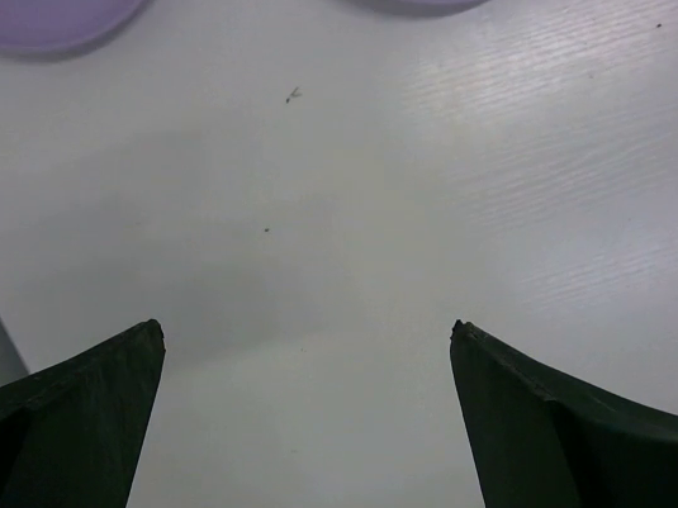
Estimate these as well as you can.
- the spot at pixel (x=387, y=247) depth (from camera): 33.5 centimetres.
- estimated 3D distance, the spot at pixel (x=660, y=283) to the spot at pixel (x=8, y=368): 48.1 centimetres.
- range to the spot at pixel (x=208, y=255): 33.8 centimetres.
- the spot at pixel (x=8, y=392) depth value: 9.0 centimetres.
- which farther the spot at pixel (x=294, y=112) vs the spot at pixel (x=8, y=368): The spot at pixel (x=8, y=368).
- Euclidean the spot at pixel (x=356, y=22)–the spot at pixel (x=387, y=247): 14.0 centimetres.
- the spot at pixel (x=356, y=22) depth: 30.0 centimetres.
